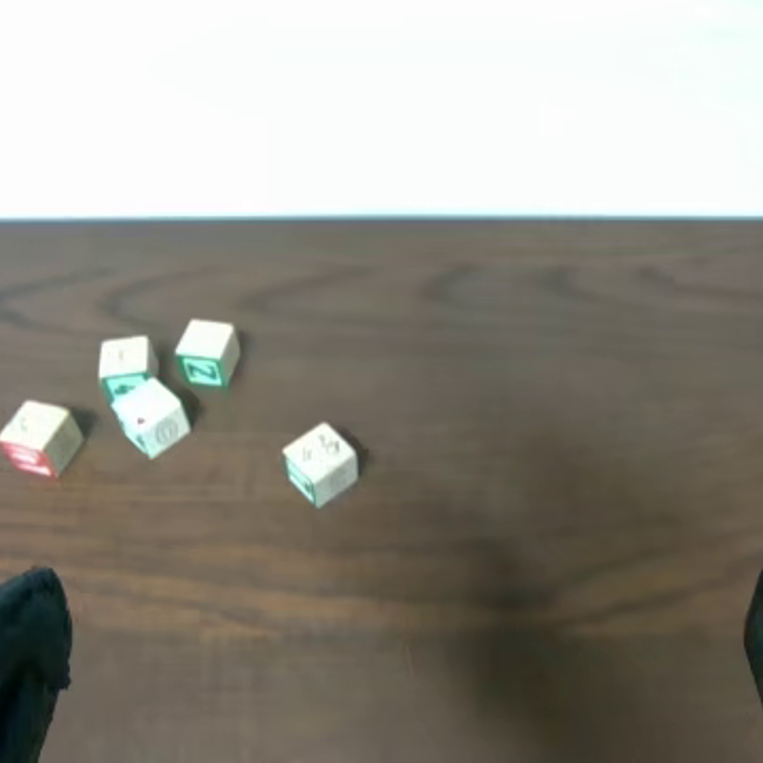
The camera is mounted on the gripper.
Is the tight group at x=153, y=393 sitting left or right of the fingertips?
left
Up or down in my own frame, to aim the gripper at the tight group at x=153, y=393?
down
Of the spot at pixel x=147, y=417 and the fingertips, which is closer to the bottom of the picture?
the fingertips
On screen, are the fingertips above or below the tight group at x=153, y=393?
below
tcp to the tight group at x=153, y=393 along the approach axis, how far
301mm
